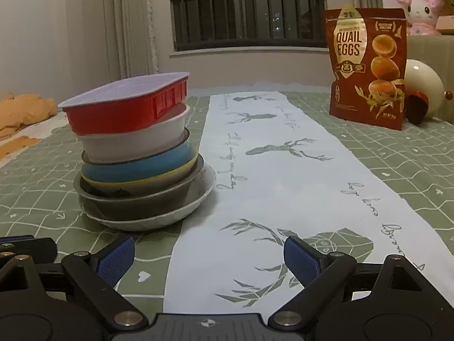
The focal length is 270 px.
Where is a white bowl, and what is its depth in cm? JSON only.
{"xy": [157, 138], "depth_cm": 28.0}
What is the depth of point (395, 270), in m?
0.071
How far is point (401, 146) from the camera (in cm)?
48.7
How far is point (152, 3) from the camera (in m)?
2.115
